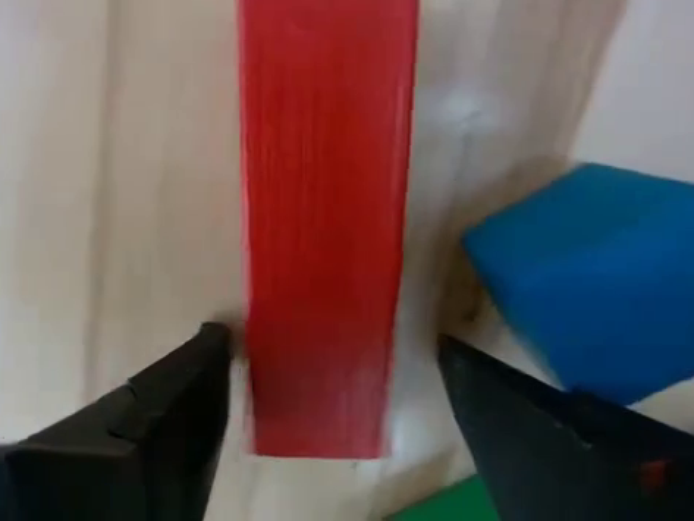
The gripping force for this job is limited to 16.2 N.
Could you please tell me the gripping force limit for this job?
16.2 N
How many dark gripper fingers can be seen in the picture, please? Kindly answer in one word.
Two
Is the blue cube at x=616, y=279 to the gripper's left or to its right?
Right.
which direction should the robot hand go, and how much, to face the red bar at x=322, y=213 straight on
Use millimeters.
4 millimeters to the left; 35 millimeters up.
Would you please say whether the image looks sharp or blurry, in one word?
Blurry
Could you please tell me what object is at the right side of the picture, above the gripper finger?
A blue block
